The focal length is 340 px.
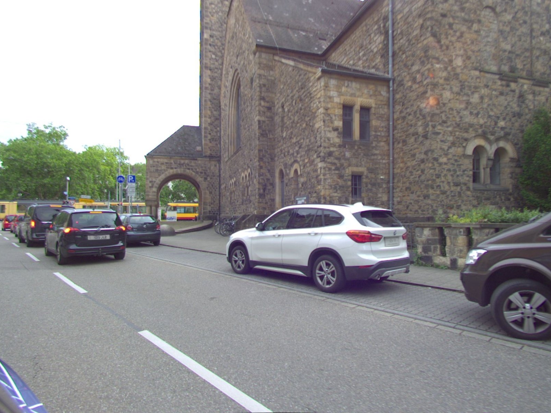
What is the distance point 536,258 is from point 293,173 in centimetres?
1340

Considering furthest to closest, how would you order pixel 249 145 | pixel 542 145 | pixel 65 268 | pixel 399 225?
pixel 249 145 > pixel 542 145 > pixel 65 268 > pixel 399 225

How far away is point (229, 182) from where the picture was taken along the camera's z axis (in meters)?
29.2

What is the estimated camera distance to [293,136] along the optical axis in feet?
55.3

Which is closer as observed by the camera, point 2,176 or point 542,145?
point 542,145

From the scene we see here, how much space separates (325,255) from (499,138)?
35.0ft

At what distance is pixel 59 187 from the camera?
252ft

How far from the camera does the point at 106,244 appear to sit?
10.3 m

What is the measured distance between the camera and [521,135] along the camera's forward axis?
13415mm

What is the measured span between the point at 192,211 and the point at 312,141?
175ft

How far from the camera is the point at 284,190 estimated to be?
18082mm

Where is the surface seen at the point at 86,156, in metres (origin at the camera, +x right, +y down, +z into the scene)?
(-43.85, -11.25, 80.57)

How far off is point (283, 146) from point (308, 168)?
391 centimetres

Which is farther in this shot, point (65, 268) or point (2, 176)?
point (2, 176)

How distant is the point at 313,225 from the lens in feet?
21.3

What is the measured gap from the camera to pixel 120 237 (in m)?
10.5

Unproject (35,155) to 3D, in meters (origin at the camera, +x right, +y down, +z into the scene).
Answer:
(-51.23, -10.67, 74.04)

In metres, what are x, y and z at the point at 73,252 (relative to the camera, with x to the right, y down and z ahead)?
(-5.63, 1.24, 9.66)

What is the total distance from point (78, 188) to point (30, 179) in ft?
29.2

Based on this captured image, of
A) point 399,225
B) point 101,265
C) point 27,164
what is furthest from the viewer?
point 27,164

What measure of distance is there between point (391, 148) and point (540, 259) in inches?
435

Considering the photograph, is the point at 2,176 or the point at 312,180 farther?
the point at 2,176

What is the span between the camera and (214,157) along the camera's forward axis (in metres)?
34.8
